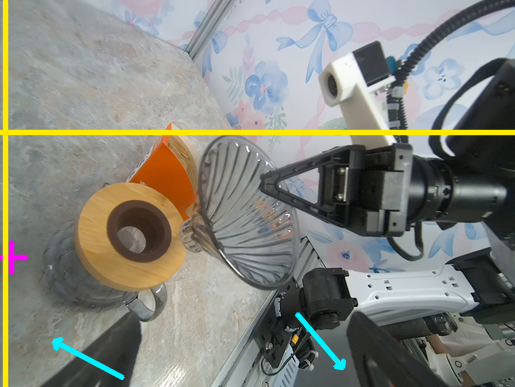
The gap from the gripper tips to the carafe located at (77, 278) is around nineteen centimetres.
